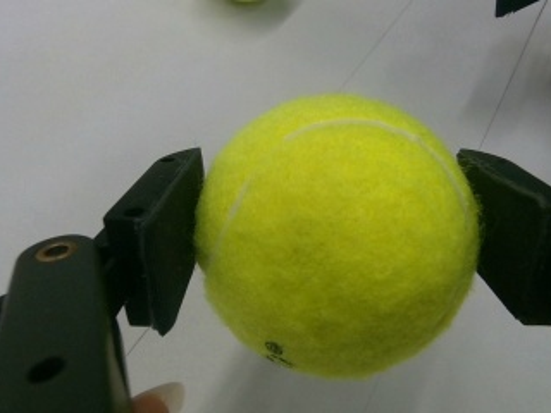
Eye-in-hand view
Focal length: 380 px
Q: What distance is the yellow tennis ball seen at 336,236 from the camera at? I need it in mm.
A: 55 millimeters
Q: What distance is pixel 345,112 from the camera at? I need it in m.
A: 0.064 meters
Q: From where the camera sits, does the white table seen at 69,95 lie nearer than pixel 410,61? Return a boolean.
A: True
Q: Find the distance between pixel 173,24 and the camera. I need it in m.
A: 0.255 meters
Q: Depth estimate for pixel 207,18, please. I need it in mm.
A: 261 millimeters
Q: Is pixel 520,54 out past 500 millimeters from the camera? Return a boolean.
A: False
